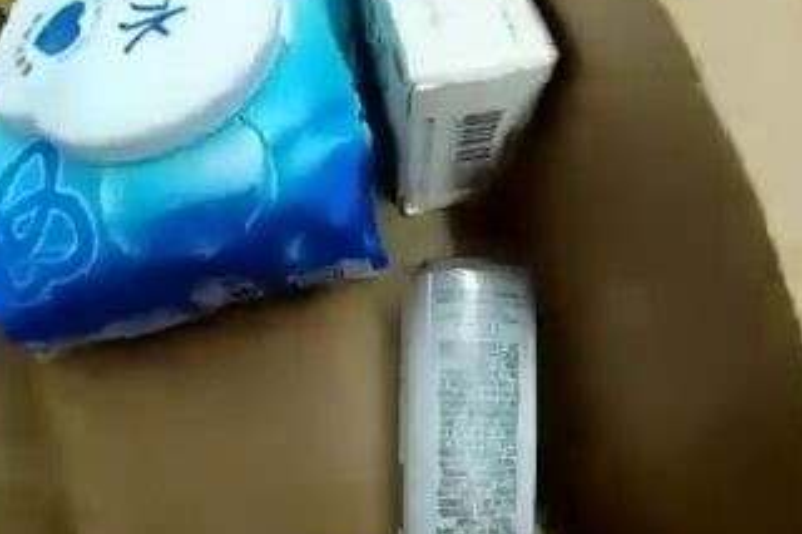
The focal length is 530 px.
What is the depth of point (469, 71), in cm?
8.1
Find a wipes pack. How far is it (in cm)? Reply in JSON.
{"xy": [174, 171], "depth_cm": 8.3}
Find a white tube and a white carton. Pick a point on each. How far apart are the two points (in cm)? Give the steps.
White tube: at (469, 309), depth ≈ 10.4 cm
White carton: at (464, 53), depth ≈ 8.1 cm
Difference in the image plane ≈ 4.3 cm
Depth difference = 10.4 - 8.1 = 2.3 cm
Total distance = sqrt(difference in the image plane^2 + depth difference^2) = sqrt(4.3^2 + 2.3^2) = 4.9 cm
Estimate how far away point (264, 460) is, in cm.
12.7
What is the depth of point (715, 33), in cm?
6.0
